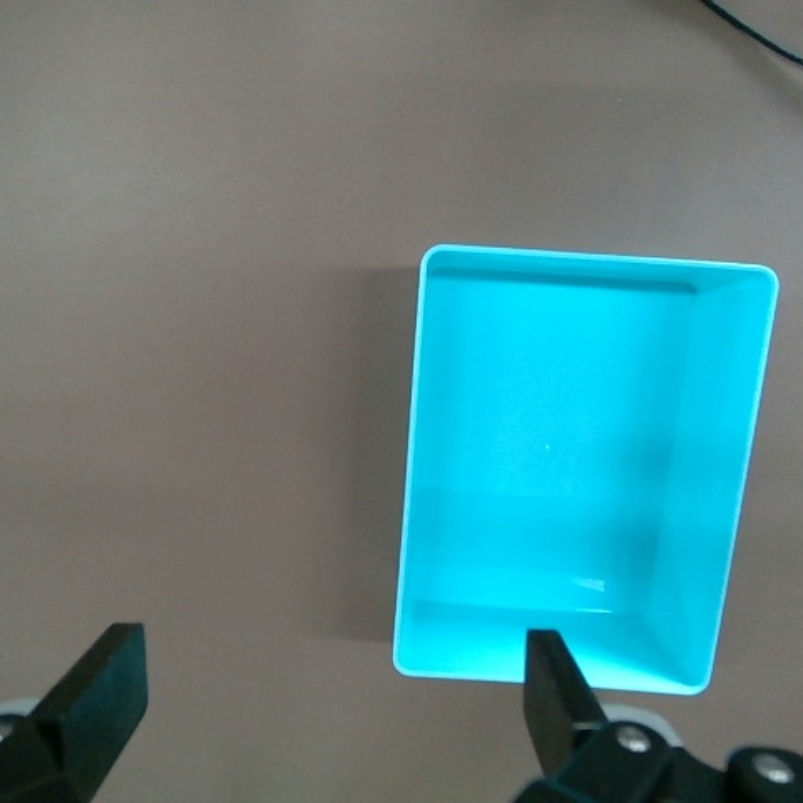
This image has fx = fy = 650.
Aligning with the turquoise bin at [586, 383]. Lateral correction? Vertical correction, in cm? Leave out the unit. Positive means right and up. [+18.6, +3.2]
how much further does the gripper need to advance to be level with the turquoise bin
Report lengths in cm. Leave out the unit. 38.8
